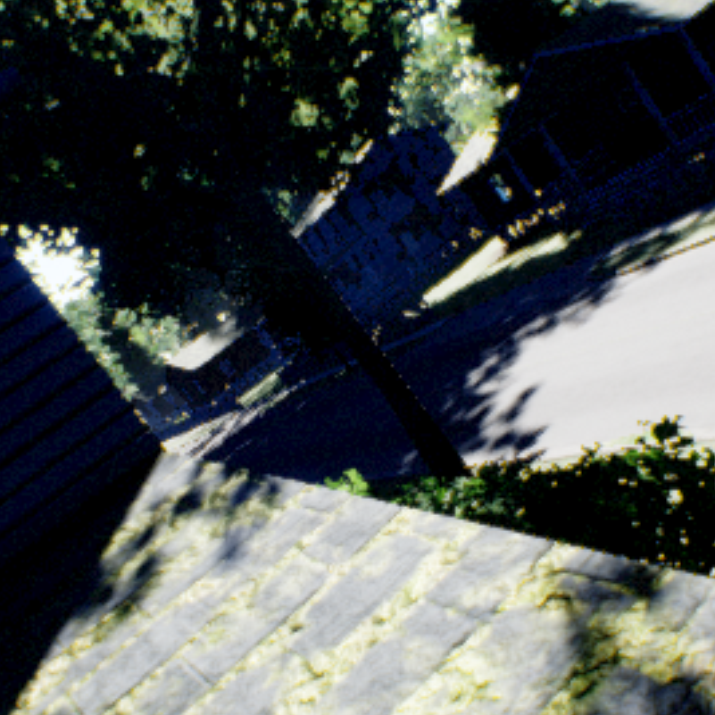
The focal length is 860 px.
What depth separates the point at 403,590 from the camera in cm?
264

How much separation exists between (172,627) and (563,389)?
1524 cm

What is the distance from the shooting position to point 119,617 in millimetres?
3561

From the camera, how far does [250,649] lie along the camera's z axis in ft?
9.18

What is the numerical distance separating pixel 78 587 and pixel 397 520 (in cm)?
192

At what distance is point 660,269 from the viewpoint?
21.5 m

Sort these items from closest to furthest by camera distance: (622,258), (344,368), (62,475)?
(62,475) → (622,258) → (344,368)

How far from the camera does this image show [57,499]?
5.12 m

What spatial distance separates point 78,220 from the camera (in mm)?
41785

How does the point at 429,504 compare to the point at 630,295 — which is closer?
the point at 429,504

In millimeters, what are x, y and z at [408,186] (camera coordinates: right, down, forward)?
(3605, -12317, 62998)

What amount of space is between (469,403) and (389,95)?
30.2 m

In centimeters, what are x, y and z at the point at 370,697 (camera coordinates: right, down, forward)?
(3, 92, 227)

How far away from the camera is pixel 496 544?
260 centimetres

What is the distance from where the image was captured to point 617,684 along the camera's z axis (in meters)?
1.88

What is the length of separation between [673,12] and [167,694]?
31.4 m

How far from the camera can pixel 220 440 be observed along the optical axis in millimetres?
53915

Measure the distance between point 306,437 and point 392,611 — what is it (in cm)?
3076

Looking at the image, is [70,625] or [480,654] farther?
[70,625]

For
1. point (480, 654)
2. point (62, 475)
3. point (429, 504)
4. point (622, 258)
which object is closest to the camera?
point (480, 654)

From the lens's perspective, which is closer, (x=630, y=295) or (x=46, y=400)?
(x=46, y=400)

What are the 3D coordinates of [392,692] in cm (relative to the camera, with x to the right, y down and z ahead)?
(9, 89, 224)

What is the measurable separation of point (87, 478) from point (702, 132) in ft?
96.4
